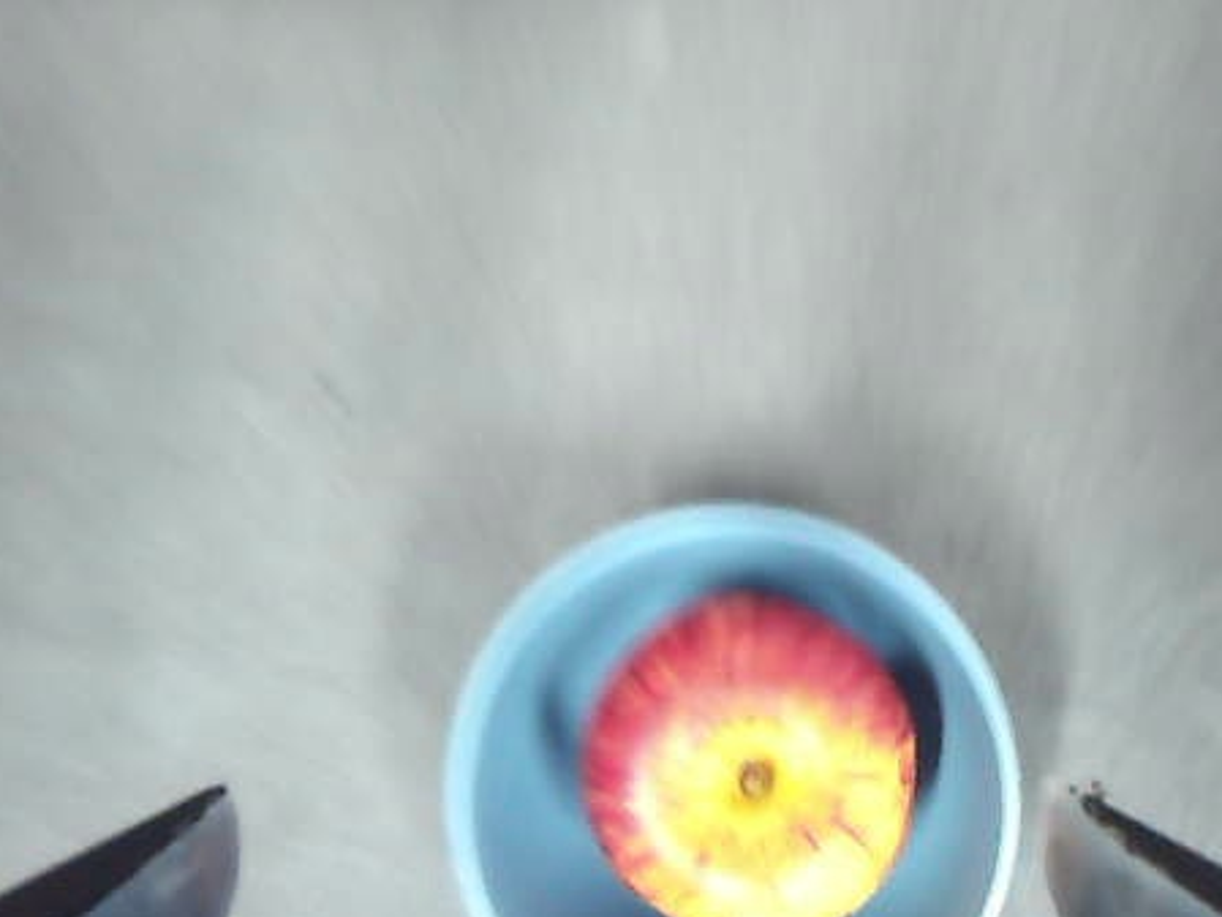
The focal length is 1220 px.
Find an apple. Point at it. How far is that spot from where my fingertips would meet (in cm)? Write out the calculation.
Where the fingertips would meet: pixel (655, 817), depth: about 13.4 cm
Apple: pixel (752, 746), depth: about 27.3 cm
Forward = object depth - fingertip depth = 27.3 - 13.4 = 13.9 cm
Right of the fingertips: about 2.2 cm
Down from the fingertips: about 1.1 cm
Distance = sqrt(forward^2 + right^2 + down^2) = sqrt(13.9^2 + 2.2^2 + 1.1^2) = 14.1 cm
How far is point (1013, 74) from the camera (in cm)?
35.7
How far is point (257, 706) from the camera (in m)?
0.351
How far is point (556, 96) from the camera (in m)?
0.369
